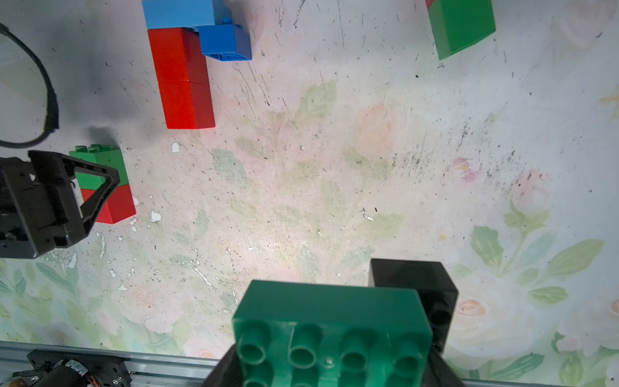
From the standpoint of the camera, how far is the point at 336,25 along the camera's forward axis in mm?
229

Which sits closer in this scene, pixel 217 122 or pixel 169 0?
pixel 169 0

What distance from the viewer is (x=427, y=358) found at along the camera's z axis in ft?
0.252

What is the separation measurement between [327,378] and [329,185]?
0.660 feet

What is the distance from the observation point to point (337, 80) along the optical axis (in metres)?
0.240

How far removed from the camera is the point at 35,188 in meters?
0.184

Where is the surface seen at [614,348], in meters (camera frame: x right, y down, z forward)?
(0.343, 0.161, 0.245)

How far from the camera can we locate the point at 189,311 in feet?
1.199

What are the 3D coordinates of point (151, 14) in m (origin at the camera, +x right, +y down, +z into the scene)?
(-0.134, -0.141, 0.229)

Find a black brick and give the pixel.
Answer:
(414, 284)

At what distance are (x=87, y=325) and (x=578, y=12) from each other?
2.327ft

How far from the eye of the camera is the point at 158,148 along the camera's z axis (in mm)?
302

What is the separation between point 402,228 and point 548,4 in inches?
8.13

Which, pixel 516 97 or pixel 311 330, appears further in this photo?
pixel 516 97

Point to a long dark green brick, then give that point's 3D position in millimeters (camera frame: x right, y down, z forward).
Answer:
(330, 322), at (7, 37, 74)

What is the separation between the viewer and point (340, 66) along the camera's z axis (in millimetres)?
236

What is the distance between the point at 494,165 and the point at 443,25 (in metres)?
0.127

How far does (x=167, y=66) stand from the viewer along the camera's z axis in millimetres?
239

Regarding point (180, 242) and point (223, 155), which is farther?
point (180, 242)
